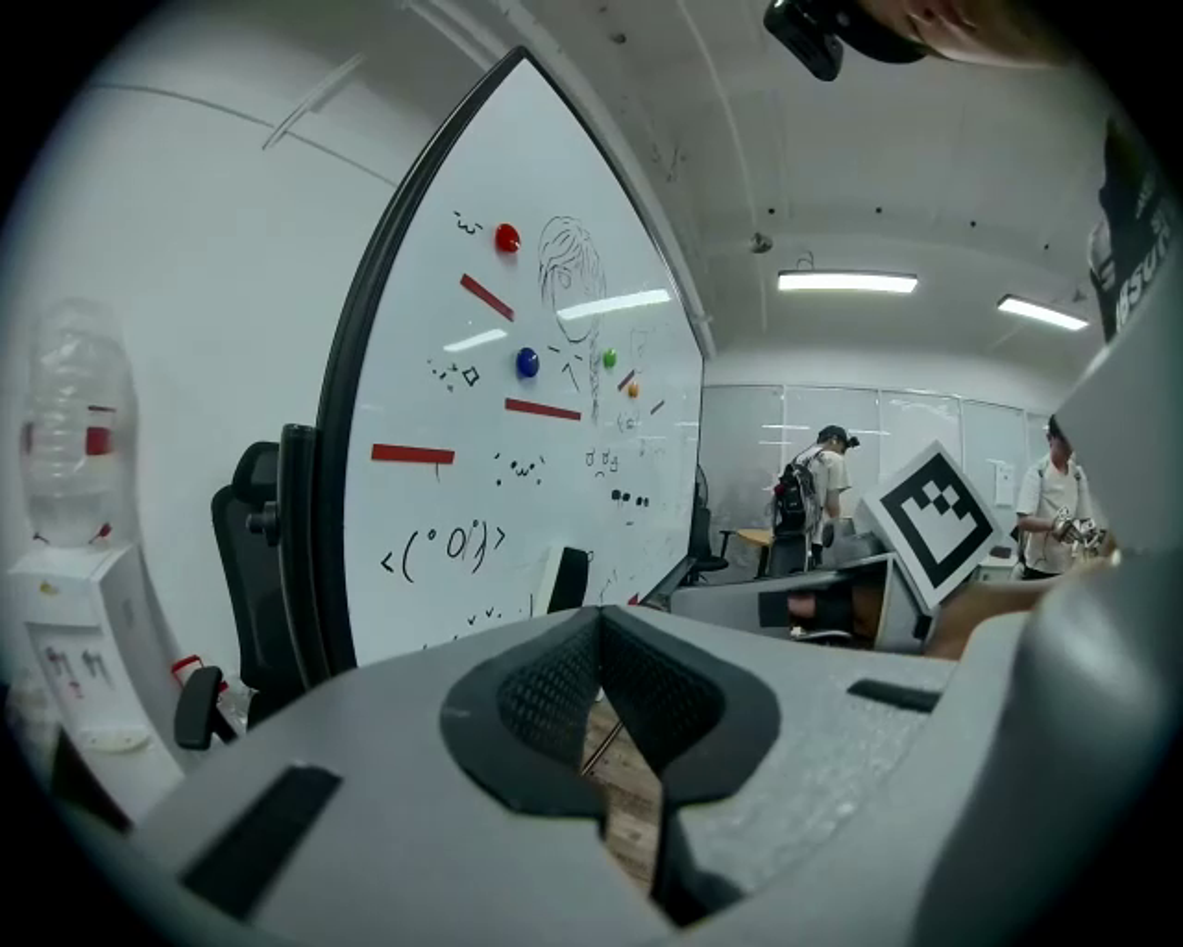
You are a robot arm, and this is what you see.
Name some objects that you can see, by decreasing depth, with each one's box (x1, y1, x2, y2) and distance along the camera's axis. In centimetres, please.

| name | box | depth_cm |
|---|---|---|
| ceiling light | [556, 290, 671, 320] | 35.4 |
| blue round magnet | [516, 348, 540, 377] | 26.0 |
| whiteboard | [316, 50, 702, 666] | 25.9 |
| red round magnet | [495, 224, 521, 253] | 21.5 |
| red magnetic strip | [372, 444, 455, 464] | 16.0 |

